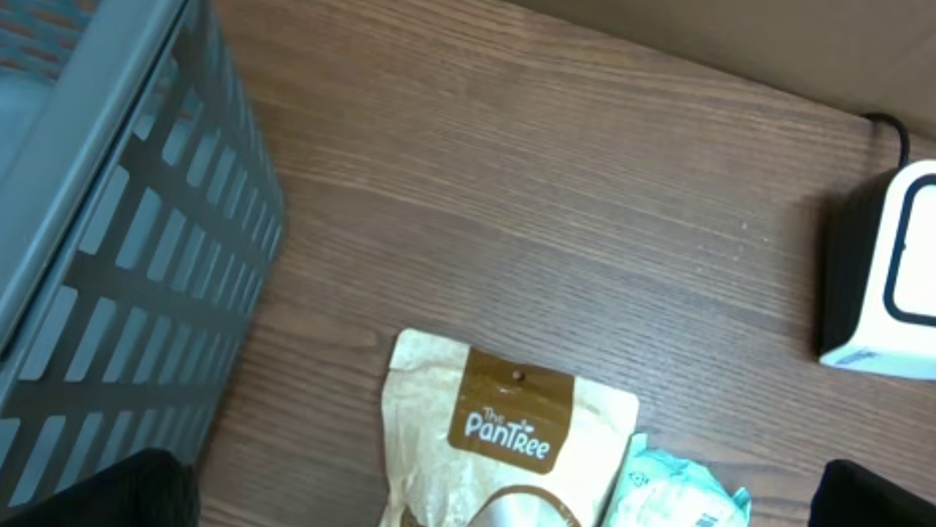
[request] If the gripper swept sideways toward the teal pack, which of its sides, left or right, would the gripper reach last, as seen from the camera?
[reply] right
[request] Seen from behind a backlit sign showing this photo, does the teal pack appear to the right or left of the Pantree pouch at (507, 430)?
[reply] left
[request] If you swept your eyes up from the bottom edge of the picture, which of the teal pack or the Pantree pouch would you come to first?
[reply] the teal pack
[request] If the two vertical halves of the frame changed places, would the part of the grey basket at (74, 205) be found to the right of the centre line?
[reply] yes
